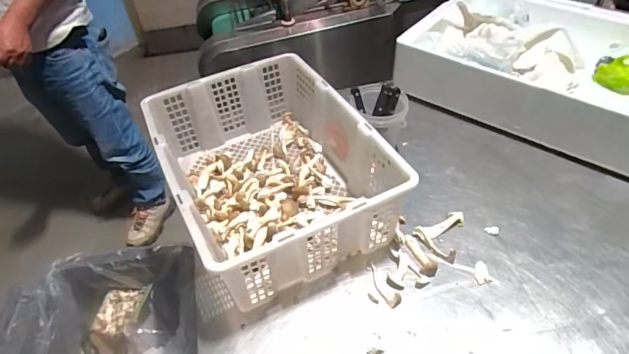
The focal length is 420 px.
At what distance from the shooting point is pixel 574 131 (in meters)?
0.947

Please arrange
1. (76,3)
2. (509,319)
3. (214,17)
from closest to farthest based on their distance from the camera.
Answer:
(509,319) < (76,3) < (214,17)

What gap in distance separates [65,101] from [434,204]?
4.099ft

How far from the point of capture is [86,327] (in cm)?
108.6

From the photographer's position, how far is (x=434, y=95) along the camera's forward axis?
108.8cm

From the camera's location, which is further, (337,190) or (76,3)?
(76,3)

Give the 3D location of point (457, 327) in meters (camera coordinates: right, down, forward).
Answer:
(0.228, 0.239, 0.669)

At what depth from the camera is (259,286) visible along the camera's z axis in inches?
26.57

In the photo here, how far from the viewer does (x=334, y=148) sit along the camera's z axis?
0.990m

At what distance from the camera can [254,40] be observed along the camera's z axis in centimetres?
151.7

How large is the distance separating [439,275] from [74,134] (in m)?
1.412

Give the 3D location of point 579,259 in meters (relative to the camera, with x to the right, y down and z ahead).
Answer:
(0.479, 0.150, 0.762)

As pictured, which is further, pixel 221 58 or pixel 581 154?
pixel 221 58

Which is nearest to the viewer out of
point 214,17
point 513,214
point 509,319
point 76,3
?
point 509,319

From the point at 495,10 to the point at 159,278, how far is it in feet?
4.233

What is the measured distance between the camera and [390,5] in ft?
5.417

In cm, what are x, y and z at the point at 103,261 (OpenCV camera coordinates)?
(-53.2, 21.2, 106.5)

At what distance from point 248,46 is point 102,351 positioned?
102.7cm

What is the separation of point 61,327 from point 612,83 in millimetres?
1565

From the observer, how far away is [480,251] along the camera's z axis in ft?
2.531

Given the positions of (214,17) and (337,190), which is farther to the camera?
(214,17)

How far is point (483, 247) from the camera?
77.8 centimetres

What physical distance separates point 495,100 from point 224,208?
0.685m
